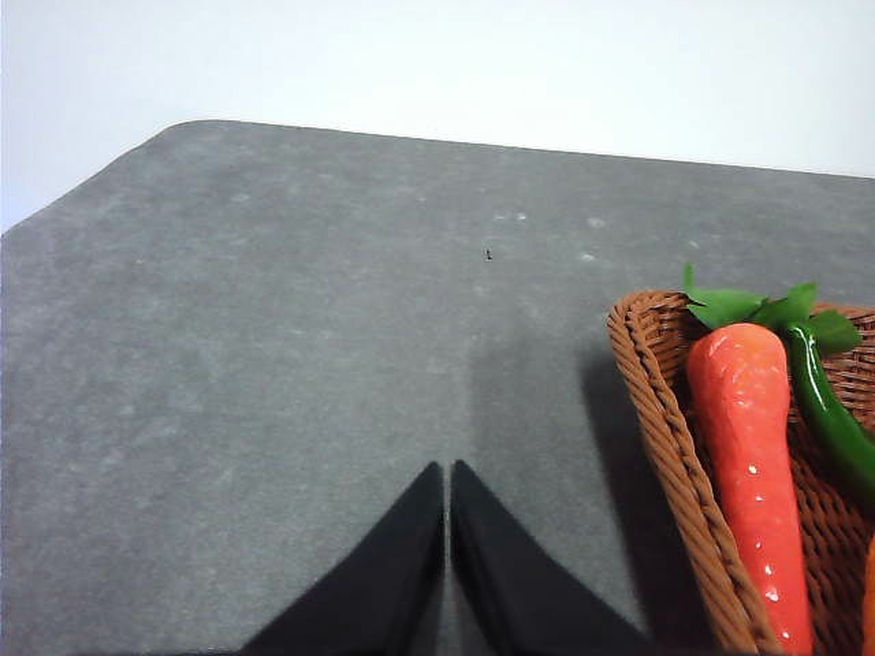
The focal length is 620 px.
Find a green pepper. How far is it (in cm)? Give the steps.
Position in the image: (845, 443)
Endpoints: (811, 430), (847, 410)
Size in pixels = sqrt((847 - 811)^2 + (430 - 410)^2) = 41 px
True size ≈ 1.8 cm
Depth = focal length * true size / size in pixels = 620 * 1.8 / 41 = 27.2 cm
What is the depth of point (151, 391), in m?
0.321
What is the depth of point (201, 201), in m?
0.528
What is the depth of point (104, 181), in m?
0.549
